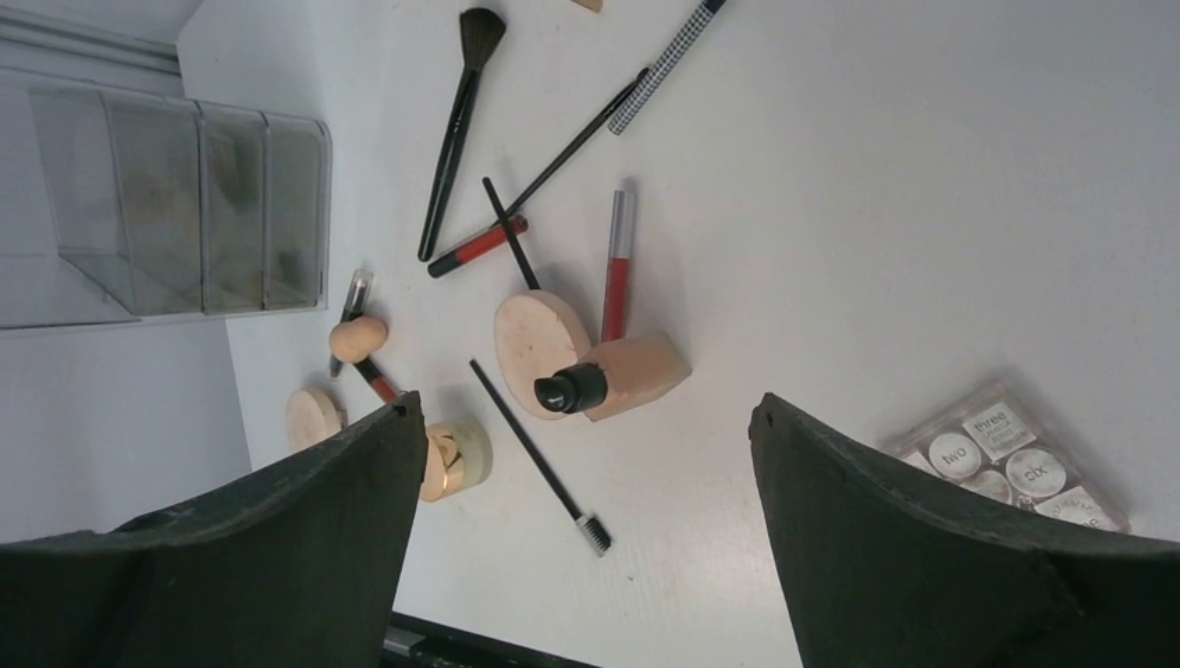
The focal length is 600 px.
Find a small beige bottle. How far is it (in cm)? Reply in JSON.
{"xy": [628, 372], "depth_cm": 31.3}
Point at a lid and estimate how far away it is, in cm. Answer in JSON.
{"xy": [571, 393], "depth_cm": 28.7}
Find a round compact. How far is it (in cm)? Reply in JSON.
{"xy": [956, 458], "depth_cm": 26.1}
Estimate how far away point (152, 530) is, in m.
0.07
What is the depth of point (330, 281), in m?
0.59
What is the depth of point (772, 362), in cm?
31.7
